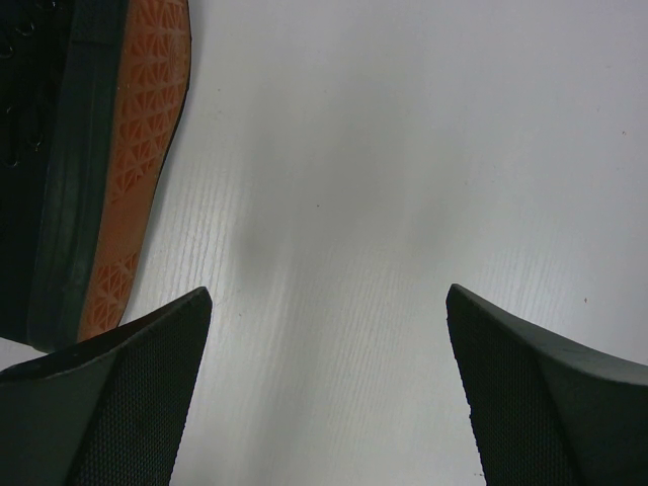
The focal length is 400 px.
**Question:** If the camera-carrying gripper advances 7.5 centimeters, do the fingertips travel past the point even with the orange patterned sole @ [156, 50]?
**Answer:** no

**Question:** Is the straight-line distance from the robot's fingertips to the orange shoe @ [115, 98] more than 30 centimeters?
**Answer:** no

**Question:** Name the horizontal direction in the image that the orange patterned sole @ [156, 50] should be moved to align with the gripper.
**Answer:** right

